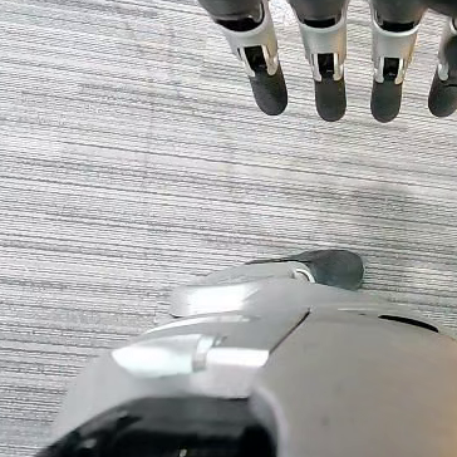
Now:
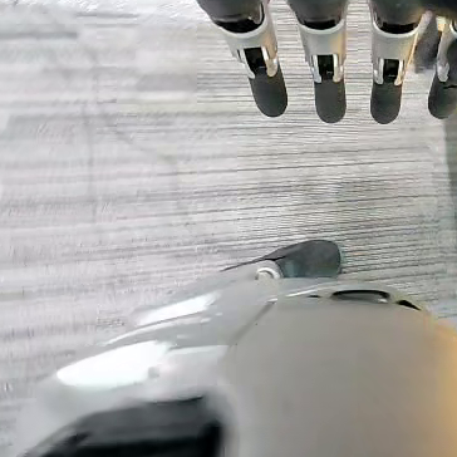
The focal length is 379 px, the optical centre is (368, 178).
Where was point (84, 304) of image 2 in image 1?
[117, 269]
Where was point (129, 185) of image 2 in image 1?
[178, 164]
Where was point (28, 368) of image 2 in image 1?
[55, 320]
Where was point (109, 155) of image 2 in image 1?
[165, 133]
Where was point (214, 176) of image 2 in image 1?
[256, 169]
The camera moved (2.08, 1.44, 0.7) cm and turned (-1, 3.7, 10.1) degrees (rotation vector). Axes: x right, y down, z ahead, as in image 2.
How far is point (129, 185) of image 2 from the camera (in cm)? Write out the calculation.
In image 1: (178, 164)
Lens distortion: small
With the camera's turn undone = (178, 164) rotated by (1, -3.7, -10.1) degrees = (146, 194)
Parallax in x = 146 − 129 = 17 px
Pixels from centre = 146 − 368 = -222 px
Depth = (focal length × move right − pixels from centre × move ahead) ÷ parallax = (379 × 2.08 − (-222) × 0.7) ÷ 17 = (788.32 − (-155.4)) ÷ 17 = 943.72 ÷ 17 = 55.5 cm
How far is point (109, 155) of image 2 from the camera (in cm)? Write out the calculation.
In image 1: (165, 133)
Lens distortion: small
With the camera's turn undone = (165, 133) rotated by (1, -3.7, -10.1) degrees = (126, 164)
Parallax in x = 126 − 109 = 17 px
Pixels from centre = 126 − 368 = -242 px
Depth = (focal length × move right − pixels from centre × move ahead) ÷ parallax = (379 × 2.08 − (-242) × 0.7) ÷ 17 = (788.32 − (-169.4)) ÷ 17 = 957.72 ÷ 17 = 56.3 cm
